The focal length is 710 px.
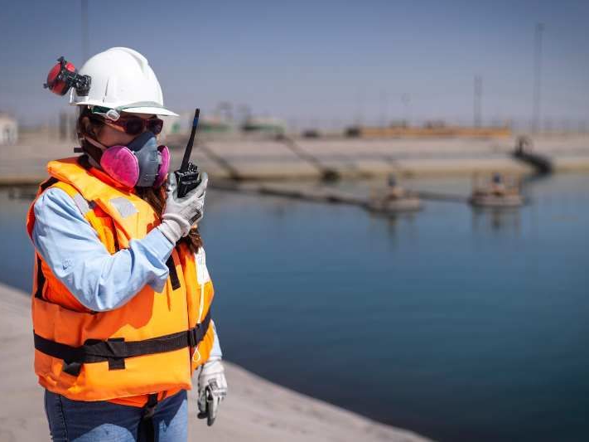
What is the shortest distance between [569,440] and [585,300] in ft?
23.0

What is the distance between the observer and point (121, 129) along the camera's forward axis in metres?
2.45

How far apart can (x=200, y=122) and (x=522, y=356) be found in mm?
57030

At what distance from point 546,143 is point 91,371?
6895 cm

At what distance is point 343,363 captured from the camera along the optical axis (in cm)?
916

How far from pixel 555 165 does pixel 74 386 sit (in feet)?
198

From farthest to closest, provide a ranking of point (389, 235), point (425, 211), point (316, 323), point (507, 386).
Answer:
point (425, 211), point (389, 235), point (316, 323), point (507, 386)

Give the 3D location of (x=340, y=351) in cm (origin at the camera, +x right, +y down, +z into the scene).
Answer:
(62, 178, 974)

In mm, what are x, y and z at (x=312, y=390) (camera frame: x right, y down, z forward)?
(209, 1933, 8146)

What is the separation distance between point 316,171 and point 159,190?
4939 centimetres

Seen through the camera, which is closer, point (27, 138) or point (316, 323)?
point (316, 323)

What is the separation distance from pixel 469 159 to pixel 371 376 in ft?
169

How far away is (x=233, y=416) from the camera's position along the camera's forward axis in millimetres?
5219

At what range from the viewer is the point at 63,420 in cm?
240

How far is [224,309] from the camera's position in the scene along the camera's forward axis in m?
12.2

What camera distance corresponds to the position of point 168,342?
7.95 feet

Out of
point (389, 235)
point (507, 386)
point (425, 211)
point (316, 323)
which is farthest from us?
point (425, 211)

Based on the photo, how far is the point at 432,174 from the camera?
54.0m

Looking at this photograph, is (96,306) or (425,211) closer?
(96,306)

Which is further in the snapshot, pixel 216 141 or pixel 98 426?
pixel 216 141

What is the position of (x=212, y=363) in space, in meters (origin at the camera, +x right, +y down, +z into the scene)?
(-0.32, 0.56, 2.82)

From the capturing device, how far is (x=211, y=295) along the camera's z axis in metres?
2.77

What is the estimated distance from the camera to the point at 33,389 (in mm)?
5059
